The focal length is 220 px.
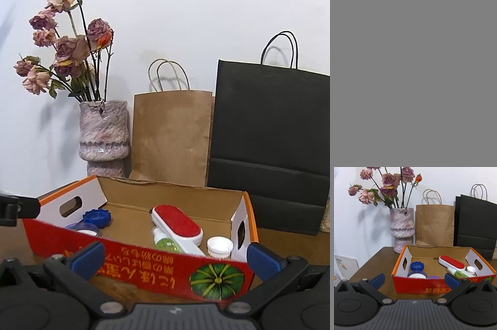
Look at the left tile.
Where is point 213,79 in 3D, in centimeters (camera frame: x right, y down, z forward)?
(11.3, -21.0, 49.4)

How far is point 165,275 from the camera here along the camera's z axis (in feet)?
0.710

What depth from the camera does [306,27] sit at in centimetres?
37.4

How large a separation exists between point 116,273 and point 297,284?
0.222 meters

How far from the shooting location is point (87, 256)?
0.332 ft

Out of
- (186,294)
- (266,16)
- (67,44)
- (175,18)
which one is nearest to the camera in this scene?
(186,294)

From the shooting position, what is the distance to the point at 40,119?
0.741m

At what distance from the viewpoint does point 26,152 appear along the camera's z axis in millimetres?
811

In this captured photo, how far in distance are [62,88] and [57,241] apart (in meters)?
0.405

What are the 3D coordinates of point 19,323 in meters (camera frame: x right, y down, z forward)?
(-0.040, 0.040, 0.036)

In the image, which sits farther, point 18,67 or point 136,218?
point 18,67

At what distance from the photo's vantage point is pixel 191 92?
46.4 cm

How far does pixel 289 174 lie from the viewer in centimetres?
36.5

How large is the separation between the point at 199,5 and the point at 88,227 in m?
0.583

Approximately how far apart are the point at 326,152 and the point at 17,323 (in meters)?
0.455

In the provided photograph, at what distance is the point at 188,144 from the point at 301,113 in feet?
0.805

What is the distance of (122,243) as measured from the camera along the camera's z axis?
0.719 feet

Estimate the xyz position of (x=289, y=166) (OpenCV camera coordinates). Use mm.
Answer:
(233, -3, 364)

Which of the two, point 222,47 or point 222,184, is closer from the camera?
point 222,184

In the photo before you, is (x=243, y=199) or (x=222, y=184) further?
(x=222, y=184)

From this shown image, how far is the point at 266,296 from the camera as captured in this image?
0.055 meters

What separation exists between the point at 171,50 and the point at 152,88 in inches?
4.60

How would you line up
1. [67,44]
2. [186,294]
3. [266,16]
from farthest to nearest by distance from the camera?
[266,16] → [67,44] → [186,294]
